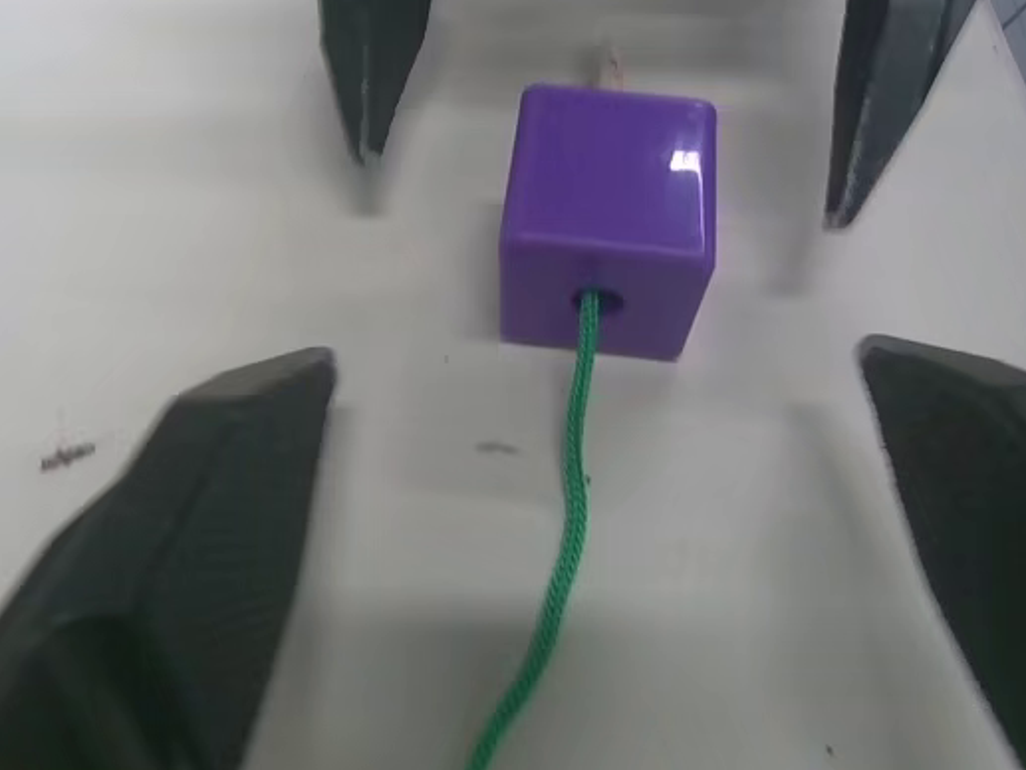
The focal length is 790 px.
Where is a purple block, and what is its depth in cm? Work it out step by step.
Location: (614, 169)
Endpoints: (505, 211), (712, 233)
Size in the image = √((712 − 505)² + (233 − 211)²) = 208 px
Physical size ≈ 2.7 cm
Distance from the camera = focal length × physical size ÷ size in the image = 790 × 2.7 ÷ 208 = 10.3 cm
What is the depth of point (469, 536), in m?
0.104
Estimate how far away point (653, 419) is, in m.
0.114
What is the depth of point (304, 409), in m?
0.091
